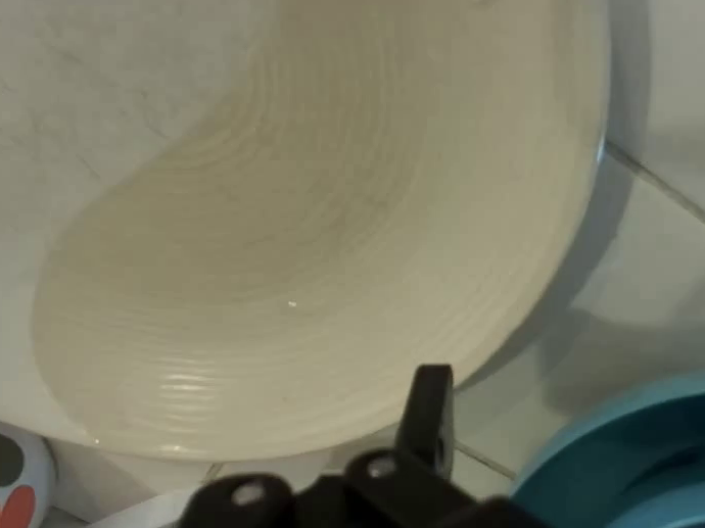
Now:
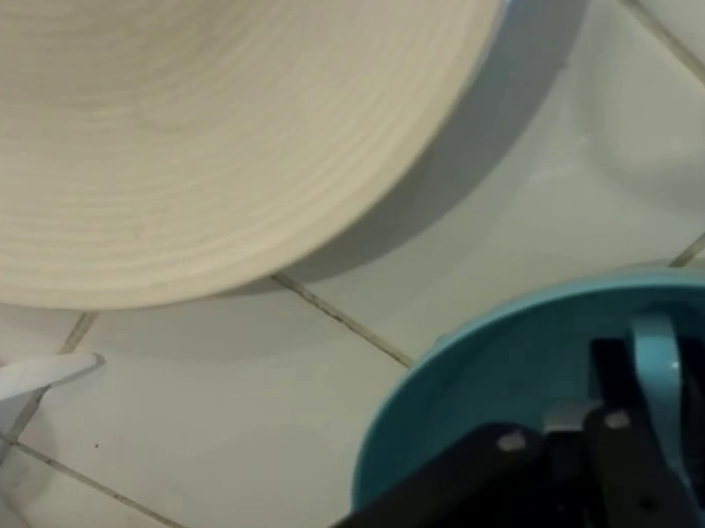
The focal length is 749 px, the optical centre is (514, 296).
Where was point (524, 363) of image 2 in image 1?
[599, 467]
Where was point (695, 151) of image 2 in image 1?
out of view
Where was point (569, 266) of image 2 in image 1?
[626, 380]
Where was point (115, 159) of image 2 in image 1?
[265, 340]
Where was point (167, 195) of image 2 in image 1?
[308, 365]
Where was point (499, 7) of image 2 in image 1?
[572, 222]
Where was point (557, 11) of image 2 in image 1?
[606, 197]
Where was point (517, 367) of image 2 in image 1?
[594, 470]
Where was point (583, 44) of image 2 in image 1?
[629, 219]
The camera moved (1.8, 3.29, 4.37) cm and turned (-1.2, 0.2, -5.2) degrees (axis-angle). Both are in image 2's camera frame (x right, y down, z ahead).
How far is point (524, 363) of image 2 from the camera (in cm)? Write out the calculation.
Match in image 1: (599, 467)
Lens distortion: small
Without the rotation = (599, 467) rotated by (1.2, -0.2, 5.2) degrees = (581, 457)
Parallax in y = 457 - 363 = 94 px
Pixels from centre = 457 - 296 = 161 px
Depth = (focal length * move down - pixels from centre * move ahead) / parallax = (749 * 3.29 - 161 * 4.37) / 94 = (2464.21 - 703.57) / 94 = 1760.64 / 94 = 18.7 cm
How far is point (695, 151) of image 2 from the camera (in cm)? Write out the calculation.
Match in image 1: out of view, so can't triangulate
Depth by eye ~ 17.7 cm
